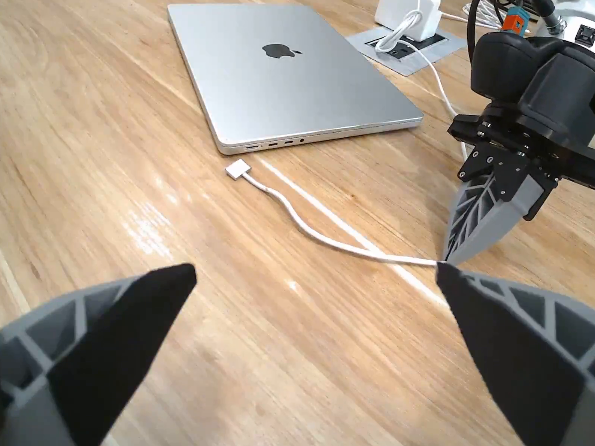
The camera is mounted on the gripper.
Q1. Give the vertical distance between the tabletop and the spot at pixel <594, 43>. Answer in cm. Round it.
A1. 16

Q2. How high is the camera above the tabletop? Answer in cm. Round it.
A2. 21

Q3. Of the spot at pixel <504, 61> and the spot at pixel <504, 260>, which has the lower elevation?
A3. spot at pixel <504, 260>

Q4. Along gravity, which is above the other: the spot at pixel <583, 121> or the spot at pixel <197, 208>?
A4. spot at pixel <583, 121>

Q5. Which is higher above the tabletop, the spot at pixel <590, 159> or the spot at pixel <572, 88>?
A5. spot at pixel <572, 88>

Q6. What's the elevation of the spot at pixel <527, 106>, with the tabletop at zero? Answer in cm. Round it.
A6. 12

